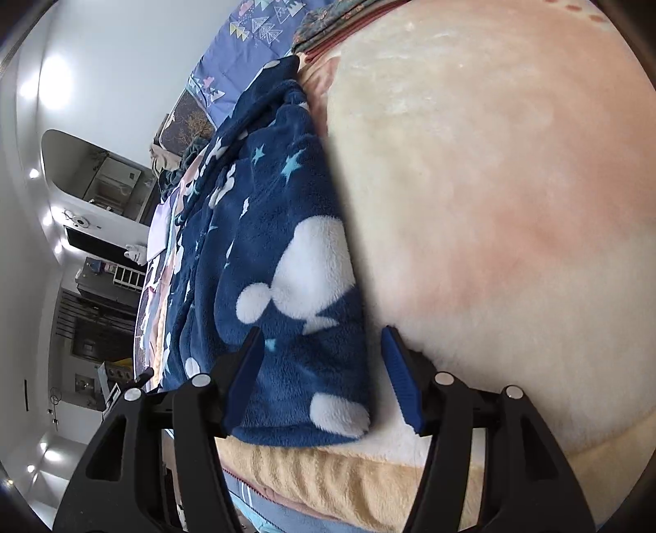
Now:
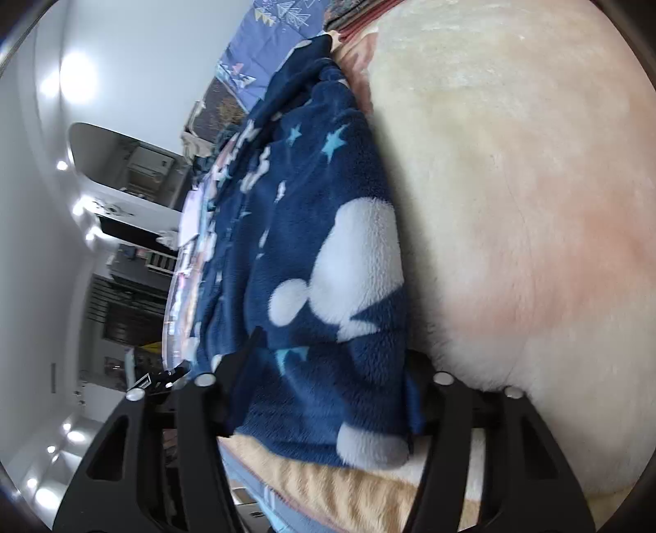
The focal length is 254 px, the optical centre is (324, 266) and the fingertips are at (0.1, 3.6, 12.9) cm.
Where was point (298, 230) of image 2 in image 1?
[260, 242]
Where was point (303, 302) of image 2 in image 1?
[267, 301]
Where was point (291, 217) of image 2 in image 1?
[254, 231]
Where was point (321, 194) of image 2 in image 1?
[280, 211]
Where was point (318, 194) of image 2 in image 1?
[277, 210]
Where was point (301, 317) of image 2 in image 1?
[267, 315]
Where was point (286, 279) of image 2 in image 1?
[250, 283]
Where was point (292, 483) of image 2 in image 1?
[264, 470]
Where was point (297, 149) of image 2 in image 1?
[260, 168]
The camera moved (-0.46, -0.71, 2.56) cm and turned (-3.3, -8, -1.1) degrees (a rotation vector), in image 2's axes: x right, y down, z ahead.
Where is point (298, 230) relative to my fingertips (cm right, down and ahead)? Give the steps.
In image 1: (260, 242)
Lens distortion: small
Corrected for the turn = (260, 242) rotated by (3.3, 8, 1.1) degrees = (297, 227)
Shift in y = 227 - 230 = -3 px, too small to triangulate
Depth ≈ 15.3 cm
Right of the camera = (x - centre x) · depth / focal length = (298 - 324) · 15.3 / 254 = -1.6 cm
Down from the camera = (y - centre y) · depth / focal length = (230 - 266) · 15.3 / 254 = -2.2 cm
Offset = (right, down, depth) - fingertips = (-1.6, -2.2, 15.3) - (0.1, 3.6, 12.9) = (-1.7, -5.8, 2.4) cm
Is that point where the fingertips would close? no
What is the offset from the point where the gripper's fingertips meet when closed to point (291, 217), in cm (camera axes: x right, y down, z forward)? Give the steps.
In image 1: (254, 231)
Lens distortion: small
Corrected for the turn = (254, 231) rotated by (3.3, 8, 1.1) degrees = (291, 216)
Shift in y = 216 - 217 = -1 px, too small to triangulate
Depth ≈ 16.3 cm
Right of the camera = (x - centre x) · depth / focal length = (291 - 324) · 16.3 / 254 = -2.1 cm
Down from the camera = (y - centre y) · depth / focal length = (217 - 266) · 16.3 / 254 = -3.1 cm
Offset = (right, down, depth) - fingertips = (-2.1, -3.1, 16.3) - (0.1, 3.6, 12.9) = (-2.2, -6.7, 3.4) cm
Is that point where the fingertips would close? no
